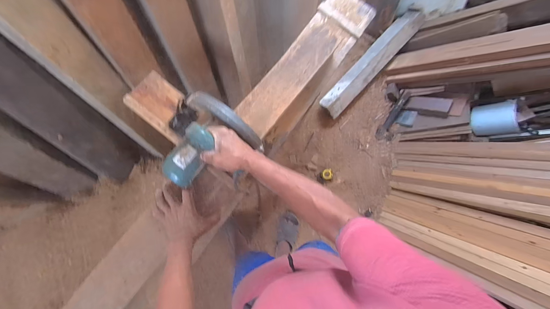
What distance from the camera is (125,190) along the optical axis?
106.0cm

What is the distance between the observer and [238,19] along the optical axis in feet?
2.83

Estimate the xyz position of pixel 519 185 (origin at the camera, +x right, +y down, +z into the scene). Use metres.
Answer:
(1.002, 0.128, 0.966)

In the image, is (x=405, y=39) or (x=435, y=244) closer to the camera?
(x=435, y=244)

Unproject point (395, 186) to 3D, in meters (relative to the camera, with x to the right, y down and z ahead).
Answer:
(0.719, 0.191, 1.408)

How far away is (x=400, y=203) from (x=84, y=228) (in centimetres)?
154.8

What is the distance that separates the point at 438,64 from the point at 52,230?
6.239ft

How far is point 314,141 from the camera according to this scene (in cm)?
142.7

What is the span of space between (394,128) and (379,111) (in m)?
0.14

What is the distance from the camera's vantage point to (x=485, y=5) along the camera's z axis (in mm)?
1116

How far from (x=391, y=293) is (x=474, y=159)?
1.32m

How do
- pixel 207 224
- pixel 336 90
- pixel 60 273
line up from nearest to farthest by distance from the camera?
pixel 207 224 < pixel 60 273 < pixel 336 90

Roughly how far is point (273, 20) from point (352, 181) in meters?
0.98

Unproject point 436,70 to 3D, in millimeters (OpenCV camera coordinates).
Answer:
(845, -438, 1231)

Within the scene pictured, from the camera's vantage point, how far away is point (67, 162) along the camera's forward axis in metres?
0.86

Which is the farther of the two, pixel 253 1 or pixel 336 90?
pixel 336 90

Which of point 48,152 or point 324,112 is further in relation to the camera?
point 324,112

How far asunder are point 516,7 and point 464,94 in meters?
0.43

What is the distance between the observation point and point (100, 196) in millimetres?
1011

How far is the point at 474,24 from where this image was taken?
1.13 meters

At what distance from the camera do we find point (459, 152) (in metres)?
1.28

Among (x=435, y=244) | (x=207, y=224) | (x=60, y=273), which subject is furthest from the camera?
(x=435, y=244)

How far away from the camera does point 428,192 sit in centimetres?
127.3
